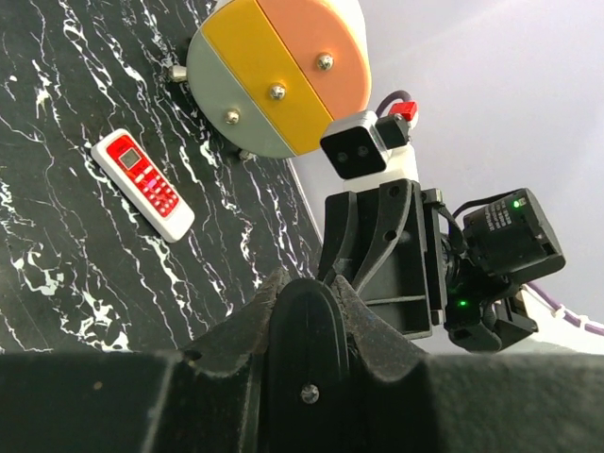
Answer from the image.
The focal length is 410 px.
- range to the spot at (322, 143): 0.302 m
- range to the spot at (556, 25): 0.636 m
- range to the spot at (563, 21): 0.631 m
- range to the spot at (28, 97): 0.388 m
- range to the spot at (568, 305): 0.723 m
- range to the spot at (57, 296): 0.352 m
